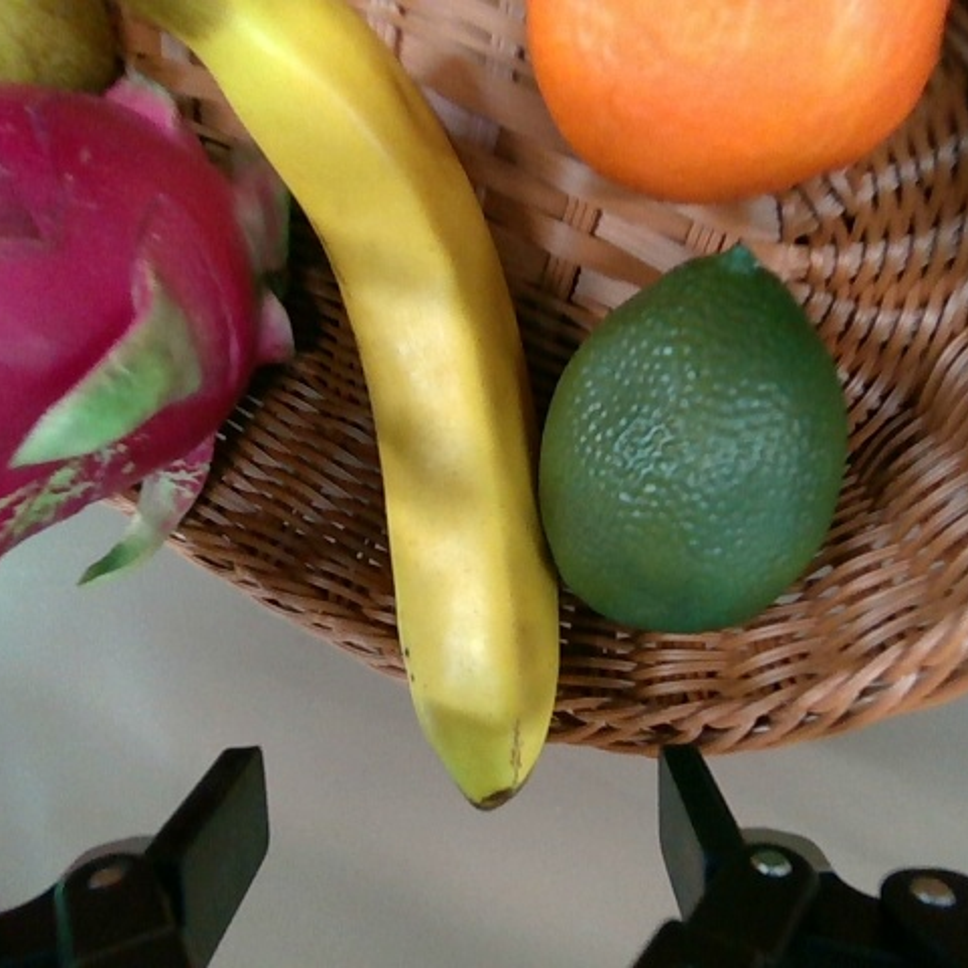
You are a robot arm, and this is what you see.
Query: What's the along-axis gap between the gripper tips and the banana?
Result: 0.023 m
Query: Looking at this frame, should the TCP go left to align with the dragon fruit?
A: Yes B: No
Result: A
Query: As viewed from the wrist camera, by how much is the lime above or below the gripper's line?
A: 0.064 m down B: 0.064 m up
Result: B
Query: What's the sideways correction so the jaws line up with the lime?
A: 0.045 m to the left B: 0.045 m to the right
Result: B
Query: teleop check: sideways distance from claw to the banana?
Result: 0.006 m to the left
